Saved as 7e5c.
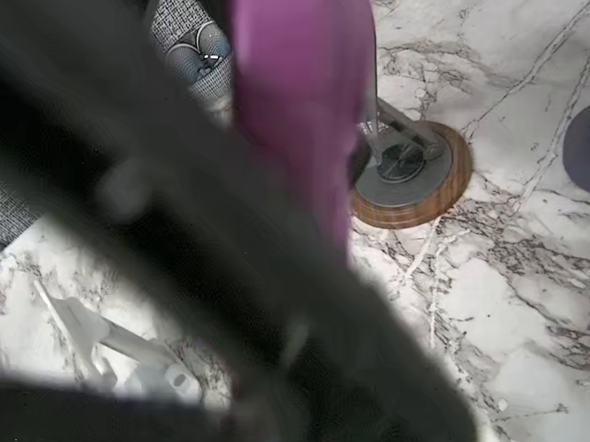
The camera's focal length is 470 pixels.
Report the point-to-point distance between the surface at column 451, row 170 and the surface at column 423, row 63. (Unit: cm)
13.1

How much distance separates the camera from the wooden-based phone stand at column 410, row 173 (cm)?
35.1

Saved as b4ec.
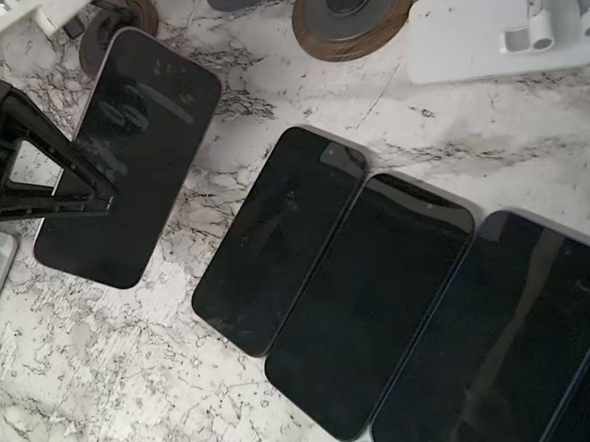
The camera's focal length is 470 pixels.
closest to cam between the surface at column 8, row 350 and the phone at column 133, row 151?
phone at column 133, row 151

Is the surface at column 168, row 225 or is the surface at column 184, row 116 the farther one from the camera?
surface at column 168, row 225

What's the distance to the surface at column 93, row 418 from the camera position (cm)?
33.5

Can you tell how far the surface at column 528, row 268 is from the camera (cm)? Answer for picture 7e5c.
29.0

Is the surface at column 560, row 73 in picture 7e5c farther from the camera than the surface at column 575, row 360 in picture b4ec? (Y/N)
Y

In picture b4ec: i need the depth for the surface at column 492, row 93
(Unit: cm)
31.9

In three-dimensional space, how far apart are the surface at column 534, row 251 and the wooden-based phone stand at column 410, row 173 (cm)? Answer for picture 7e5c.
9.4

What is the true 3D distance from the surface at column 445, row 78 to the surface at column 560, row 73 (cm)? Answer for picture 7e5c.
8.2

